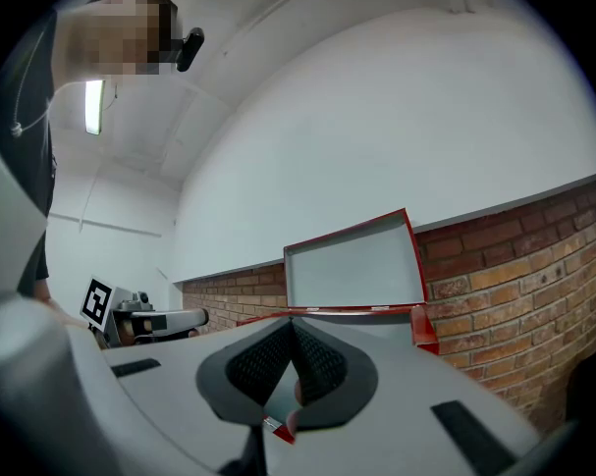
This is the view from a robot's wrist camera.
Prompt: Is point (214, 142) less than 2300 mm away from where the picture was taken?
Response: yes

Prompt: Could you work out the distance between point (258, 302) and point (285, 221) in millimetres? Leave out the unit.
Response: 486

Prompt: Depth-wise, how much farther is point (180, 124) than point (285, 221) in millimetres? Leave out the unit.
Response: 663

